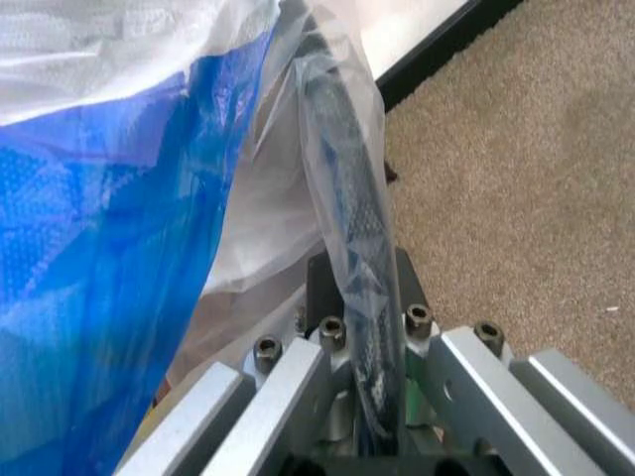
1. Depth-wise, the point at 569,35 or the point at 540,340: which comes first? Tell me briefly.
The point at 540,340.
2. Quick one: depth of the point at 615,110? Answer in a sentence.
Its depth is about 34.0cm.
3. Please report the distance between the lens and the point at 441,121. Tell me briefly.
Estimated at 43.2cm.
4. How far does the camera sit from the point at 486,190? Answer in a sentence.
It's 38.6cm away.
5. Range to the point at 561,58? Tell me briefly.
Roughly 37.7cm.
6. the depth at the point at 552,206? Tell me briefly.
Approximately 34.8cm.
